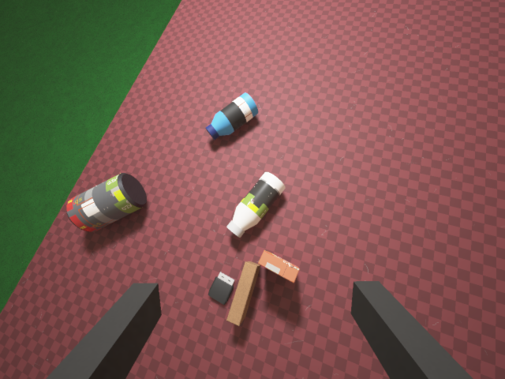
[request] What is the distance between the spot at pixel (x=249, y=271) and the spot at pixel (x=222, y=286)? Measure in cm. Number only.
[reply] 7
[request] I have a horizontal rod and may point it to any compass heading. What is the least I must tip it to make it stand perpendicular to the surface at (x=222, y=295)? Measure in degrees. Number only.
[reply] 88
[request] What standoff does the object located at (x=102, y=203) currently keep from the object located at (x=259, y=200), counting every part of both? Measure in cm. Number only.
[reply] 17
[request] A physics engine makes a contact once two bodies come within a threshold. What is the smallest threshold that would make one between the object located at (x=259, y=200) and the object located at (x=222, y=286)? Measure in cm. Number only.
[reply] 7
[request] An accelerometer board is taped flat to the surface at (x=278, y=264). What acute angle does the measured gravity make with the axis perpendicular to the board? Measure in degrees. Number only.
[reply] 0
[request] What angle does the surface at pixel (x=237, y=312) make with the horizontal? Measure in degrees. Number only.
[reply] 0
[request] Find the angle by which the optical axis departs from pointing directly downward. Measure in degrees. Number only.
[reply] 20
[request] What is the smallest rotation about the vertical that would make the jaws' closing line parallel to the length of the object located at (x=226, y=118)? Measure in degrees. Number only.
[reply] 36
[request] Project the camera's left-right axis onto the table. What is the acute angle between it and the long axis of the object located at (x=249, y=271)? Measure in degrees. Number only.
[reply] 72
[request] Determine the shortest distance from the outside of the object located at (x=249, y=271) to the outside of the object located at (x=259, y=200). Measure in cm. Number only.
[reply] 4
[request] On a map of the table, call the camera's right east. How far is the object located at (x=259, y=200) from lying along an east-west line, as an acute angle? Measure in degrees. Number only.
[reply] 51
